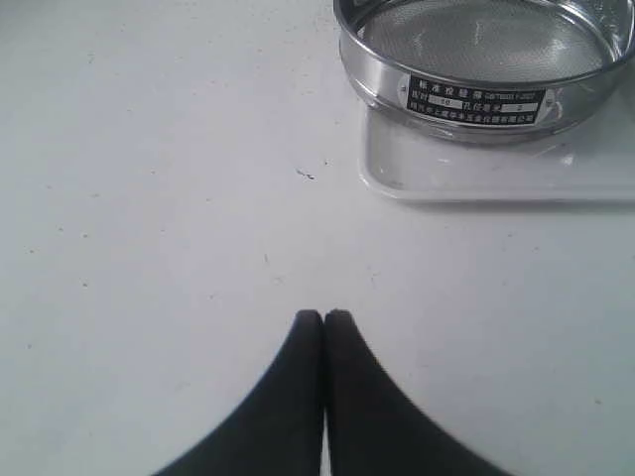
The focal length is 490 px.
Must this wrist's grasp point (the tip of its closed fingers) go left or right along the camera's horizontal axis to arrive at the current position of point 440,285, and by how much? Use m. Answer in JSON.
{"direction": "right", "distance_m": 0.062}

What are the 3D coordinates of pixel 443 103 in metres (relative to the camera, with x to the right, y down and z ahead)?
(0.060, -0.053, 0.231)

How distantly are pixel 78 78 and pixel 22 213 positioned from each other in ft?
0.54

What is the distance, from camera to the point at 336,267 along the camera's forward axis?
265mm

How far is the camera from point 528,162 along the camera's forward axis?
0.31m

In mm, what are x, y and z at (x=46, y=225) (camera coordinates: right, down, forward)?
(-167, 6, 306)

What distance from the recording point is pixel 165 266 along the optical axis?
0.905 ft

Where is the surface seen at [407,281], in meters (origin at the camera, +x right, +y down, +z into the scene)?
(0.048, 0.034, 0.255)

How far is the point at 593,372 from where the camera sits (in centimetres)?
21.4

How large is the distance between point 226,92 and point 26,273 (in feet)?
0.65

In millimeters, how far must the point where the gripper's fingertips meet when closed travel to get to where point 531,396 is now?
134

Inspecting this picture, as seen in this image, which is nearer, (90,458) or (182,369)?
(90,458)

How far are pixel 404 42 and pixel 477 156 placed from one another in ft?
0.45

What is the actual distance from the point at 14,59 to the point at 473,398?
1.608ft

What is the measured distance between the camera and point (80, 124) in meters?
0.38

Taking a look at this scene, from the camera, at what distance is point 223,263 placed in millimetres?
273

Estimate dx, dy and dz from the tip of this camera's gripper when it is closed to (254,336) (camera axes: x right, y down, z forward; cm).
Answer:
(-3.2, 2.7, 12.0)

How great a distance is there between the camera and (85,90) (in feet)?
1.36

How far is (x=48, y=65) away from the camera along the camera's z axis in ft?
1.48

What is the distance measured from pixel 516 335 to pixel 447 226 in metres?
0.07

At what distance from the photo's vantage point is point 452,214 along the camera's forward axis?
285 millimetres

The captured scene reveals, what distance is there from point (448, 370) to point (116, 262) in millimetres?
189

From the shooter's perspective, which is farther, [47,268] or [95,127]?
[95,127]

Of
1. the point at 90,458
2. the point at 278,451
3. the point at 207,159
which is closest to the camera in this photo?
the point at 278,451

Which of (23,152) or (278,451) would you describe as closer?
(278,451)

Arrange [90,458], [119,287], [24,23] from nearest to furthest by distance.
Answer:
[90,458]
[119,287]
[24,23]

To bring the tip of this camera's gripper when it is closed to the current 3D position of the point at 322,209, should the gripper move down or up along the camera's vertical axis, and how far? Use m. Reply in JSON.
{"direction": "up", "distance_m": 0.036}
